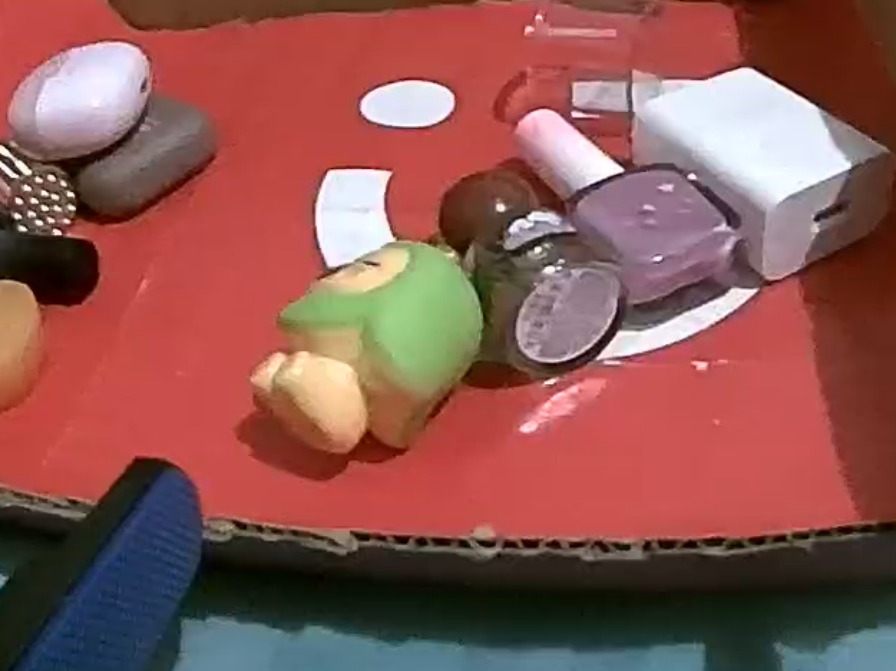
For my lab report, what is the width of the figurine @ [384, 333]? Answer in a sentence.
It's about 4.7 cm across.
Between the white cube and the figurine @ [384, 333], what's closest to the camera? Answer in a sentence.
The figurine is the nearer one.
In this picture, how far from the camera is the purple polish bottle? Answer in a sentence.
The camera is 20.3 cm from the purple polish bottle.
